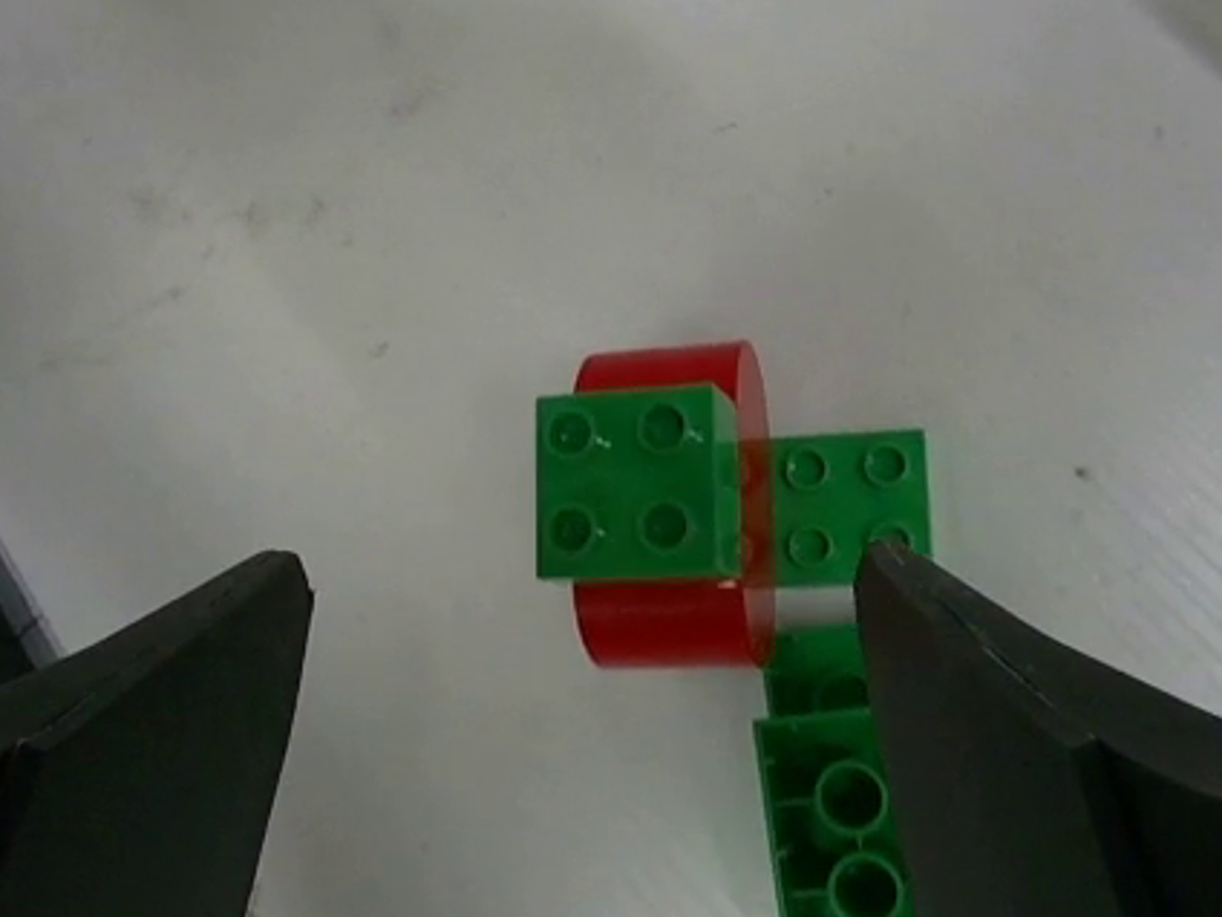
[request] To avoid crossing, the arm entering from the image's left edge should take which object, the studded green block at pixel (840, 878) or the green brick at pixel (635, 465)?
[reply] the green brick
[request] After turning the image 90 degrees counterclockwise, is the studded green block at pixel (840, 878) below or above the green brick at pixel (635, 465)?
[reply] above
